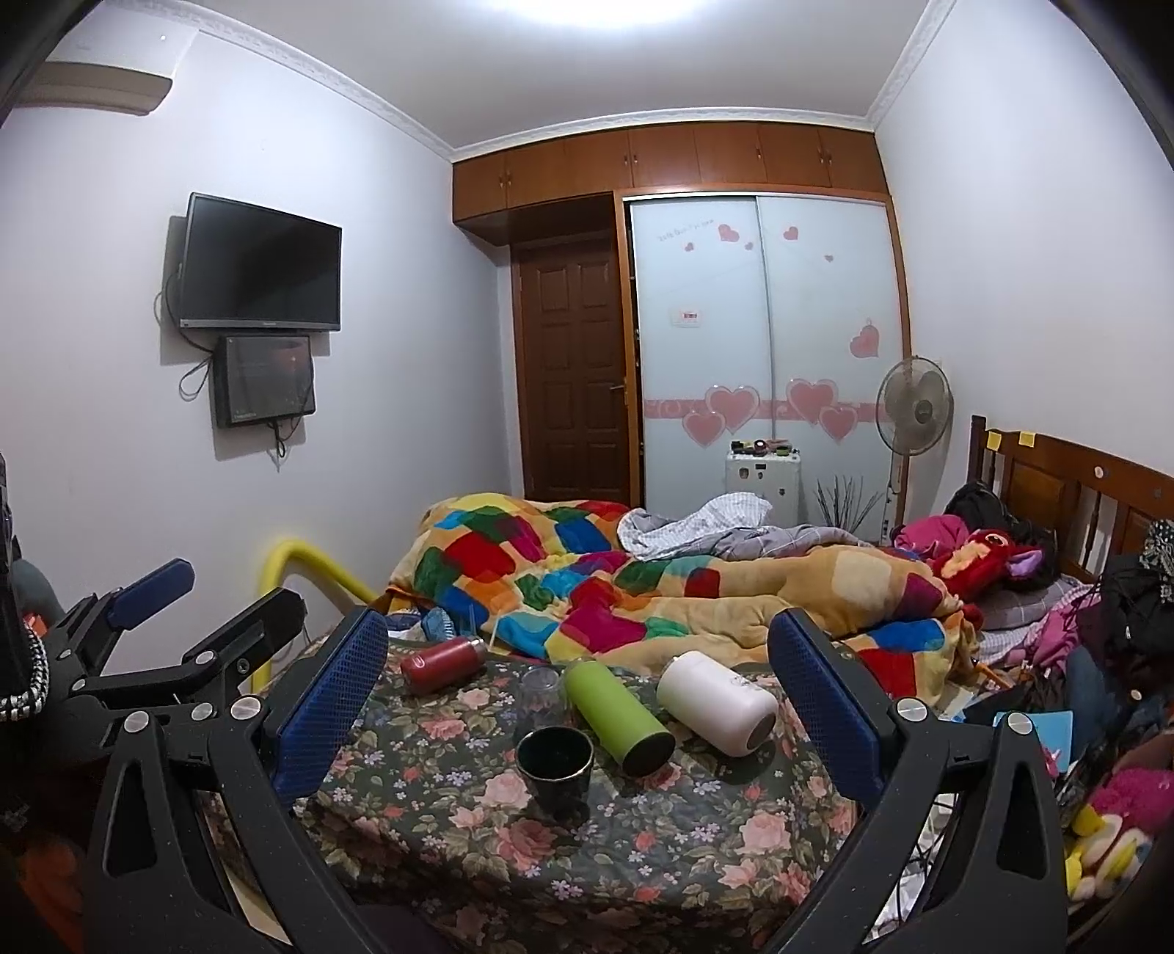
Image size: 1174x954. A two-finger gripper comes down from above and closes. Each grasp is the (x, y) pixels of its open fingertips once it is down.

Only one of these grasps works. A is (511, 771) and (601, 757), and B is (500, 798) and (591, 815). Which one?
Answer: A

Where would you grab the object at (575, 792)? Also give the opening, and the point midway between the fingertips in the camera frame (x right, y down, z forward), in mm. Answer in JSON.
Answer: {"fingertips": [[511, 776], [603, 762]], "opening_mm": 90, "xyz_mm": [-15, 272, 373]}

